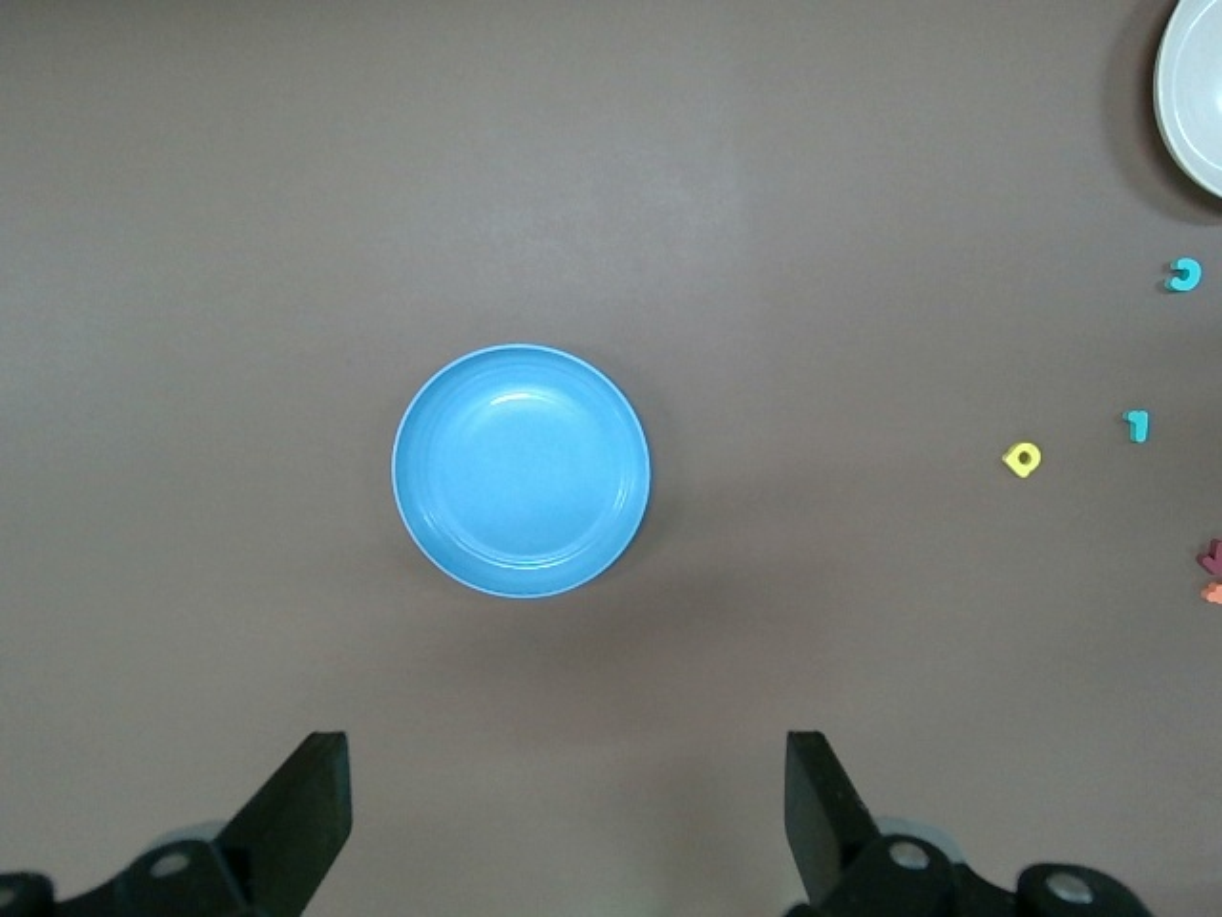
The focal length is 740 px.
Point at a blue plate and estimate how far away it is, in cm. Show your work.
Position in the image: (520, 463)
Opposite edges: (431, 380), (611, 561)
Apparent span = √((611 - 431)² + (561 - 380)²) = 255 px
Real span ≈ 19.8 cm
Depth = focal length · real span / apparent span = 740 · 19.8 / 255 = 57.5 cm
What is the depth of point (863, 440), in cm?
59.5
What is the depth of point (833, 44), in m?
0.55
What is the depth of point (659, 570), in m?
0.61
